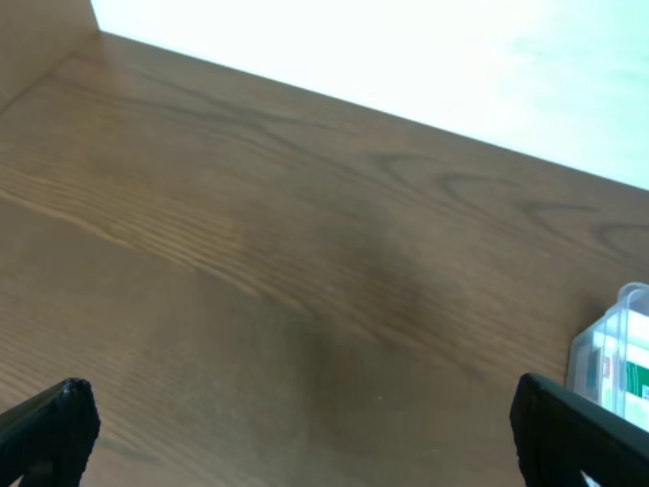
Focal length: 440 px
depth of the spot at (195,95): 64.2 cm
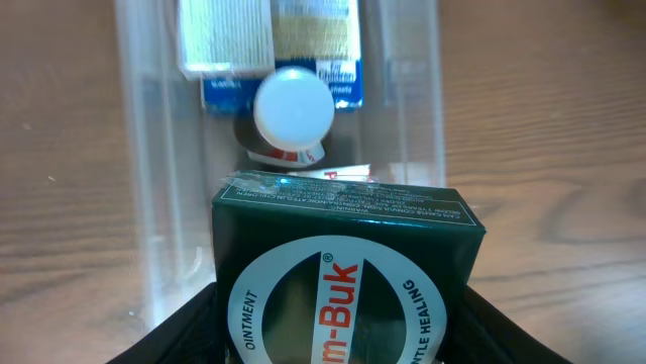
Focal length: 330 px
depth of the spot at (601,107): 28.4 cm
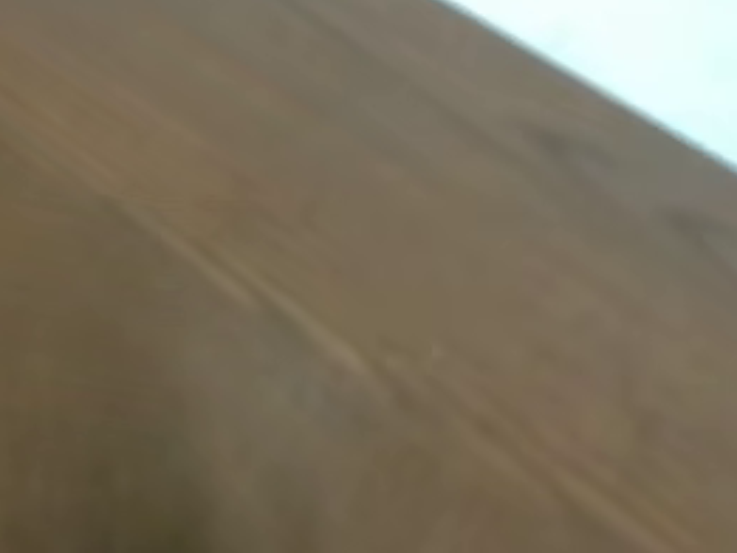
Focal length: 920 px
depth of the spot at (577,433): 39.1 cm
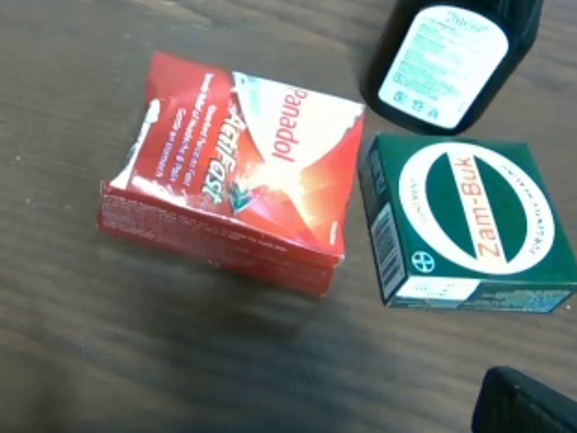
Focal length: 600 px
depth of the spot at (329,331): 22.1 cm
